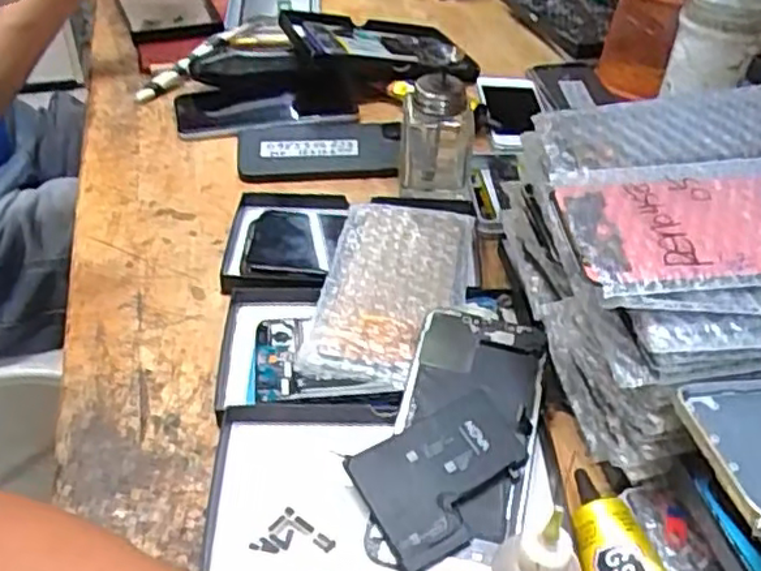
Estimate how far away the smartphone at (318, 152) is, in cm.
66.9
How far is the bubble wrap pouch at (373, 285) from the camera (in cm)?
51.1
